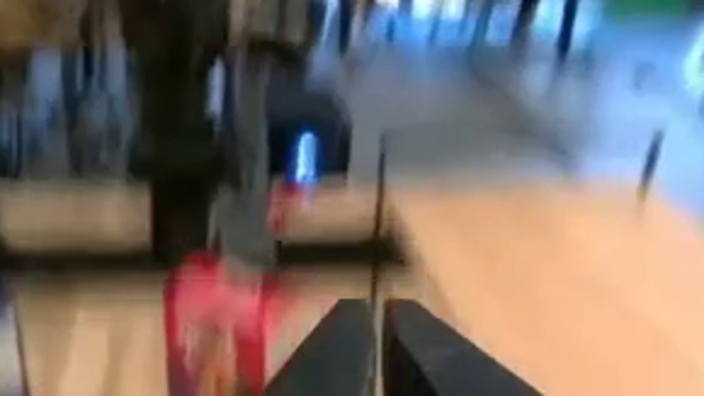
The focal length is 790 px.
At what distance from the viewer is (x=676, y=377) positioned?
37.1 cm

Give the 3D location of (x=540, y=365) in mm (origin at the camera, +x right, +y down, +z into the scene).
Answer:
(88, 79, 374)

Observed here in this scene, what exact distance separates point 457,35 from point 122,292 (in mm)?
4207

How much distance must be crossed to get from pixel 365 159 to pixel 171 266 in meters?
2.742

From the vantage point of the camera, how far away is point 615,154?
3526 millimetres

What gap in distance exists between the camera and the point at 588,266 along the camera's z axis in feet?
1.528

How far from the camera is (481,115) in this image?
155.90 inches

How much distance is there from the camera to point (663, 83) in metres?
4.545

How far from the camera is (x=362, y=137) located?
3.620m

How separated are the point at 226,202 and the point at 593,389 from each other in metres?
0.390

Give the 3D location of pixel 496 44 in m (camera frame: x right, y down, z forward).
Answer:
(0.860, -0.916, 4.763)

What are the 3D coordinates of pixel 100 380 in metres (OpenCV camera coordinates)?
(-0.186, 0.135, 0.574)

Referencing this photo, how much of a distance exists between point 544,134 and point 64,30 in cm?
231.6

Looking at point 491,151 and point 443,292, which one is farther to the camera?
point 491,151

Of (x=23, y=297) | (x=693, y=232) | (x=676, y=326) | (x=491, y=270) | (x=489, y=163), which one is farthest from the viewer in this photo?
(x=489, y=163)

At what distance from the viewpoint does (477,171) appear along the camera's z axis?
10.803ft

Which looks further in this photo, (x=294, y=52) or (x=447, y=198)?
(x=447, y=198)

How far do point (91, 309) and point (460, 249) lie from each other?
1.128 feet

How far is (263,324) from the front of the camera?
1.467 ft

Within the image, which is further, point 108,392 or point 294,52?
point 108,392

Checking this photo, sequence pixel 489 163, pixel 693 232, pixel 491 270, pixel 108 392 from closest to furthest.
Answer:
1. pixel 491 270
2. pixel 693 232
3. pixel 108 392
4. pixel 489 163

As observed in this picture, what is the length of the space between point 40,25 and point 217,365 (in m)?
1.932

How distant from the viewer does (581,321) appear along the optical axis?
411mm
